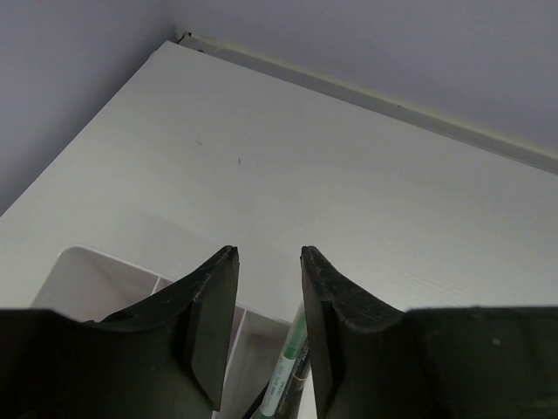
Q1. Depth comparison between pixel [456, 394] and pixel [181, 314]: which is farther?
A: pixel [181, 314]
B: pixel [456, 394]
A1. A

Q2. Depth comparison between pixel [489, 120] and pixel [502, 256]: which is farther?
A: pixel [489, 120]
B: pixel [502, 256]
A2. A

Q3. Depth comparison between pixel [480, 22] and pixel [261, 81]: which is farther?
A: pixel [480, 22]
B: pixel [261, 81]
A3. B

Q4. What's the depth to pixel [200, 237]?
A: 616 millimeters
B: 322 millimeters
A4. B

